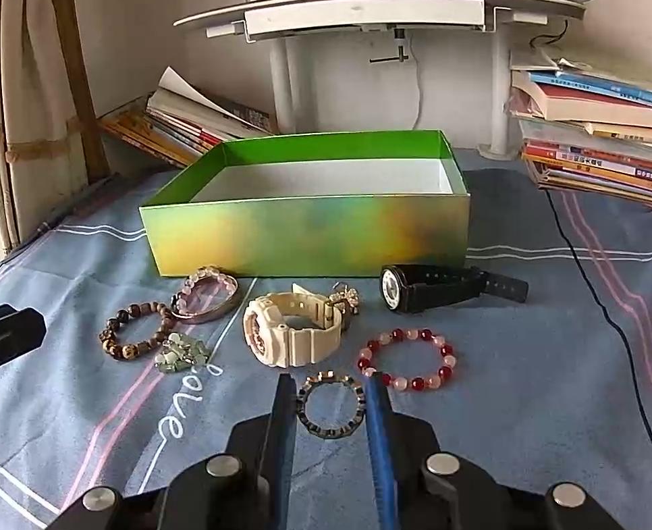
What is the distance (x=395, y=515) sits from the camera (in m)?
0.064

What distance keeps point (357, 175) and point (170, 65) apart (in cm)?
49.3

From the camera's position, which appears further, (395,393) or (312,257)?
(312,257)

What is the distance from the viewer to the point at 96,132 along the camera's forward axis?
59.9cm

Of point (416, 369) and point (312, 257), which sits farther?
point (312, 257)

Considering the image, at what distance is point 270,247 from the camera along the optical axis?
33.9 centimetres

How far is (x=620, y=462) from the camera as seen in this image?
164 mm

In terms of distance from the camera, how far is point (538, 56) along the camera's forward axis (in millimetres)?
430

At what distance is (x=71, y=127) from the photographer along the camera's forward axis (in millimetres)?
525

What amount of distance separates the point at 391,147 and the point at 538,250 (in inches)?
8.47

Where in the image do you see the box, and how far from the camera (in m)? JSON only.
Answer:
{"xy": [306, 234], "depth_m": 0.327}

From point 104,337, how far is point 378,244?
232 mm

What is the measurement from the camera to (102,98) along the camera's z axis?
0.612m

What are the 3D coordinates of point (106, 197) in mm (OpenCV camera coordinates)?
(-356, -112, 602)

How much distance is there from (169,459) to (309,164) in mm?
383

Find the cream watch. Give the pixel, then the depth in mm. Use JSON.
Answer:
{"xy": [289, 332], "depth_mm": 243}

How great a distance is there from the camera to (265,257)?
34.5 centimetres

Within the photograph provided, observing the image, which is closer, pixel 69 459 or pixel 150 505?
pixel 150 505

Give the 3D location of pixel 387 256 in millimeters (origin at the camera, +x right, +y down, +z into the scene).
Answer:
(48, -7, 327)
